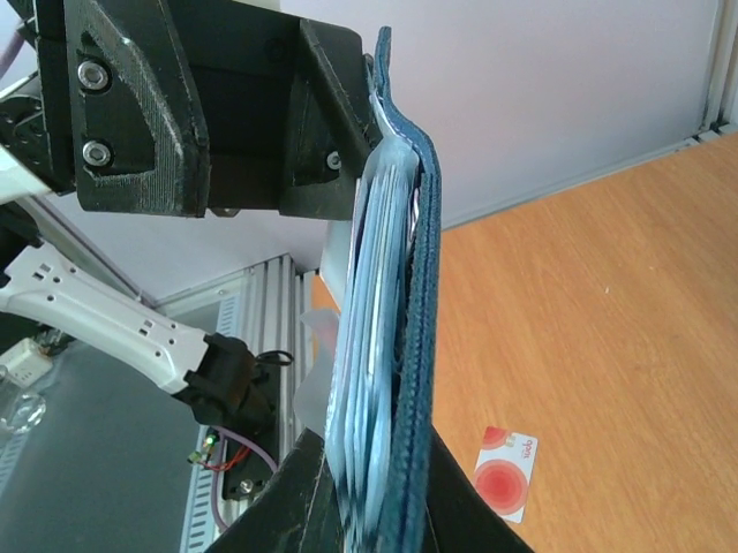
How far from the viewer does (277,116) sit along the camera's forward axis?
159 mm

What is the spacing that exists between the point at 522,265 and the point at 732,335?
0.786 feet

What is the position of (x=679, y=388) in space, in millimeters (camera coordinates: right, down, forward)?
(315, 116, 449)

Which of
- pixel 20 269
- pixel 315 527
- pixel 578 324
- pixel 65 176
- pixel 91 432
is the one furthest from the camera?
pixel 91 432

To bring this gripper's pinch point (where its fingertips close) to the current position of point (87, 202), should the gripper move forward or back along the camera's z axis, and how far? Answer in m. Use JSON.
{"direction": "forward", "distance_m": 0.036}

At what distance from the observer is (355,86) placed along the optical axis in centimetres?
12.4

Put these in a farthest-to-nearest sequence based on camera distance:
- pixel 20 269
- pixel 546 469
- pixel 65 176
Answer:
pixel 546 469 → pixel 20 269 → pixel 65 176

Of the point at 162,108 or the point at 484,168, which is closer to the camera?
the point at 162,108

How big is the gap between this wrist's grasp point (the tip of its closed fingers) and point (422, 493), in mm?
38

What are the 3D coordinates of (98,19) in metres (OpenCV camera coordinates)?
(-0.062, -0.059, 0.103)

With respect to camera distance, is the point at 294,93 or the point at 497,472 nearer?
the point at 294,93

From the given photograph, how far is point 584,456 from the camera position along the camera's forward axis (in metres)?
0.44

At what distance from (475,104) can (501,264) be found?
23.6 cm

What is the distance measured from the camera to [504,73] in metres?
0.63

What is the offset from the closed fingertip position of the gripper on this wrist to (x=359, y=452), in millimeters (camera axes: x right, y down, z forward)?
(-2, -10, -35)

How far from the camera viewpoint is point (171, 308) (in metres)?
0.83

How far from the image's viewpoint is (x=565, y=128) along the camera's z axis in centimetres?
69.9

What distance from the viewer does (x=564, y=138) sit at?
0.71m

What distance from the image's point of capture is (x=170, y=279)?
2.695ft

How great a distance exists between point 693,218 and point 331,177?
1.980 ft

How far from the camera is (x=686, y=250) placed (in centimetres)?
55.0

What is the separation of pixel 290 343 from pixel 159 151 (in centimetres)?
59.8

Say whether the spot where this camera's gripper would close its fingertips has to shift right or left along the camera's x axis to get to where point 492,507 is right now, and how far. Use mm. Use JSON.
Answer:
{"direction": "right", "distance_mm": 123}

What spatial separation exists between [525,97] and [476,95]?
0.244ft

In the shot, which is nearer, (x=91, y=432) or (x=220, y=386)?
(x=220, y=386)

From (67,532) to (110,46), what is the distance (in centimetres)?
70.3

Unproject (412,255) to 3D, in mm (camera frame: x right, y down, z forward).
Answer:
(7, -3, 72)
